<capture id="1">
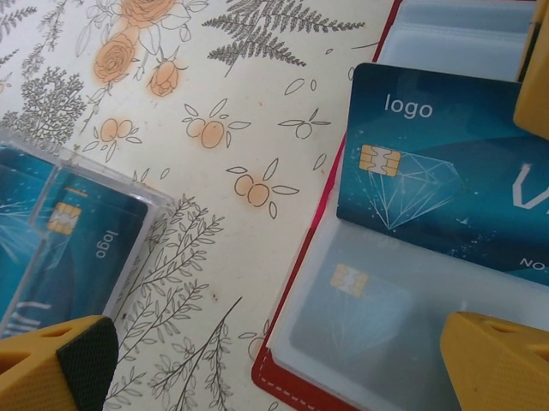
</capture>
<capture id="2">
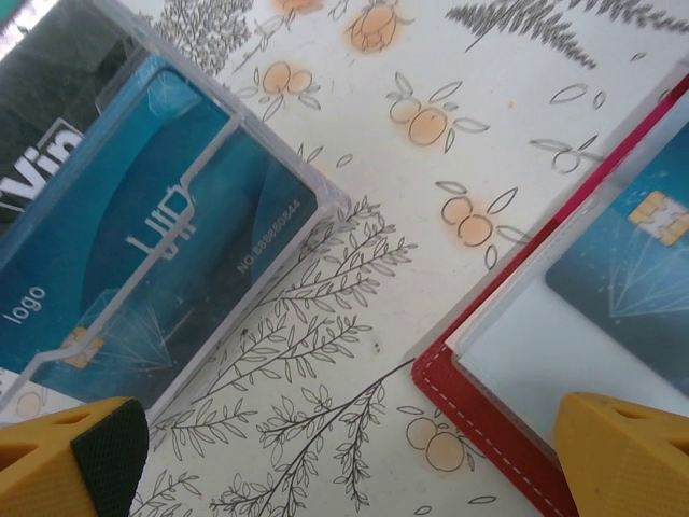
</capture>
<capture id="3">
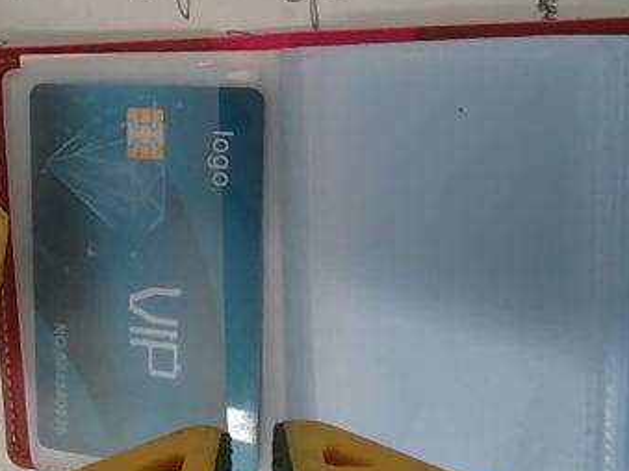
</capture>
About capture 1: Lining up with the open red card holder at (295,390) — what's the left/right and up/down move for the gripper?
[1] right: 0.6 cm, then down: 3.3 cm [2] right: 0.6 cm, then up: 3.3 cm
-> [1]
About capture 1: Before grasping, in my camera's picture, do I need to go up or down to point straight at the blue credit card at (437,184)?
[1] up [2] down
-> [1]
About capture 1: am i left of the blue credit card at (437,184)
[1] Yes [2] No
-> [1]
